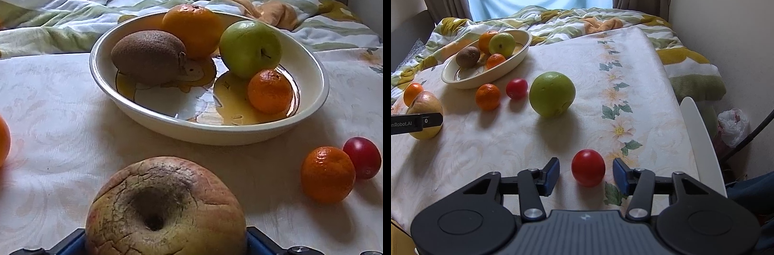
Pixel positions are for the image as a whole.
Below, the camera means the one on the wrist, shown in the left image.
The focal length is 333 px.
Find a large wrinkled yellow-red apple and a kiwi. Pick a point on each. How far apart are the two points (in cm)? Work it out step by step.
Large wrinkled yellow-red apple: at (165, 240), depth: about 11.4 cm
Kiwi: at (148, 56), depth: about 24.8 cm
Gap in the image plane: about 10.8 cm
Depth gap = 24.8 - 11.4 = 13.4 cm
Total distance = sqrt(gap in the image plane^2 + depth gap^2) = sqrt(10.8^2 + 13.4^2) = 17.2 cm
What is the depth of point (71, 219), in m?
0.19
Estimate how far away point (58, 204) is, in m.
0.20
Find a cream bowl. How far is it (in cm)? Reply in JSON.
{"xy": [309, 111], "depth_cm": 21.1}
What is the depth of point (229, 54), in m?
0.26
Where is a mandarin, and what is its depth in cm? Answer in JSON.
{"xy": [270, 91], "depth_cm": 23.6}
